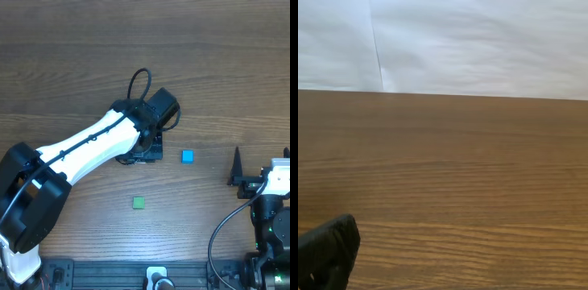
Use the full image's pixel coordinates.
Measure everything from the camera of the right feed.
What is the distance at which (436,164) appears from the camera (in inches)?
15.94

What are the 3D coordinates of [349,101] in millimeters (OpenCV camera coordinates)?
(-199, -93, 612)

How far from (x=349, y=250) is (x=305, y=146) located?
41.2 cm

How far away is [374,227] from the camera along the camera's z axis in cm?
31.4

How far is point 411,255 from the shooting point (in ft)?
0.917

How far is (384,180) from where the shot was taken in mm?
384

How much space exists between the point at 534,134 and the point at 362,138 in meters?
0.304

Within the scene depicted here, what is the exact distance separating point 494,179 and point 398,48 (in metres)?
0.375

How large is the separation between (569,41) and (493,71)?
0.566 feet

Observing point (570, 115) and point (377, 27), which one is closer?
point (570, 115)

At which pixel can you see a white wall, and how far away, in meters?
(552,48), 0.528 meters

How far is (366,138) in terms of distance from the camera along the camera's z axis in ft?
1.574

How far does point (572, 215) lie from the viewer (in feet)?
0.997

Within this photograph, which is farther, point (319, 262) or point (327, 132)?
point (327, 132)

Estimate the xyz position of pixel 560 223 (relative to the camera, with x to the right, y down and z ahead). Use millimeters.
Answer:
(140, 94, 295)

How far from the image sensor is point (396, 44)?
0.583m

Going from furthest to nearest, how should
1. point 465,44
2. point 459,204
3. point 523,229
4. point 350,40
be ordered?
point 350,40
point 465,44
point 459,204
point 523,229

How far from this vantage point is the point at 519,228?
29.4cm
